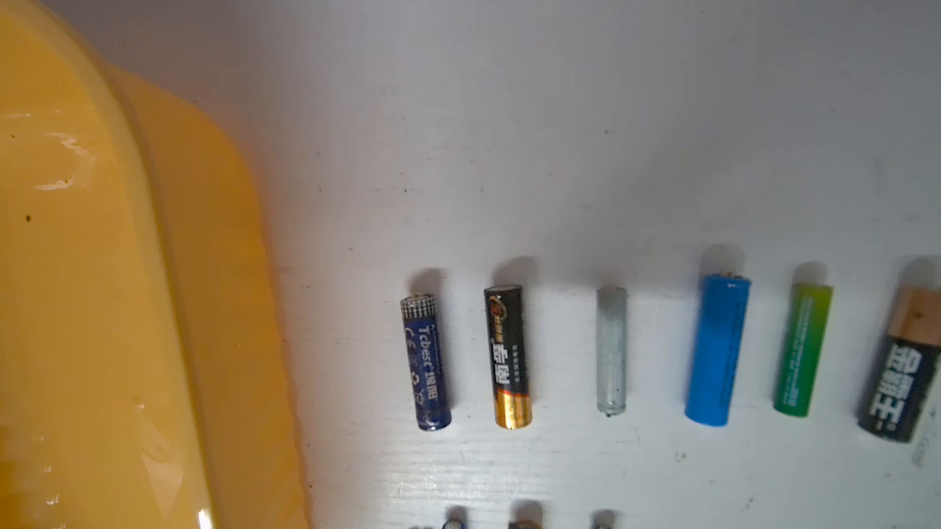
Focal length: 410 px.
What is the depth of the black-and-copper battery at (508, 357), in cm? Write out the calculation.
Physical size ≈ 5.0 cm
Endpoints: (503, 285), (513, 429)
Apparent size = √((513 - 503)² + (429 - 285)²) = 144 px
Distance = focal length × physical size / apparent size = 410 × 5.0 / 144 = 14.2 cm
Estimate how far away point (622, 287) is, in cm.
14.9
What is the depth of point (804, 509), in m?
0.157
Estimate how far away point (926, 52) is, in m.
0.127
